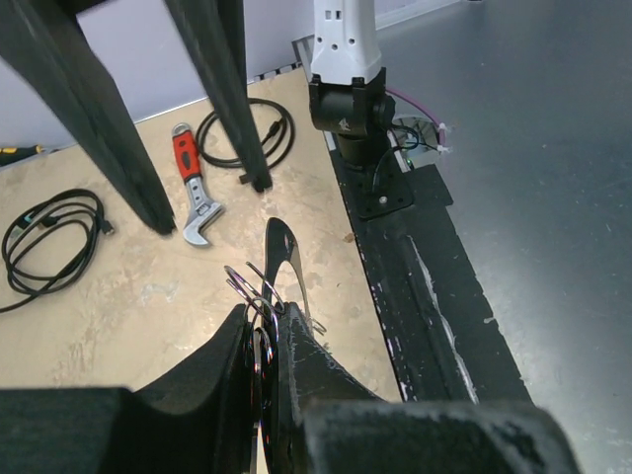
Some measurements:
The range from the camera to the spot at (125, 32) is sixty-six centimetres.
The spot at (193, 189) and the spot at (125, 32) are twenty-nine centimetres apart.
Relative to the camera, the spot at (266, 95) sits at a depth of seventy centimetres.
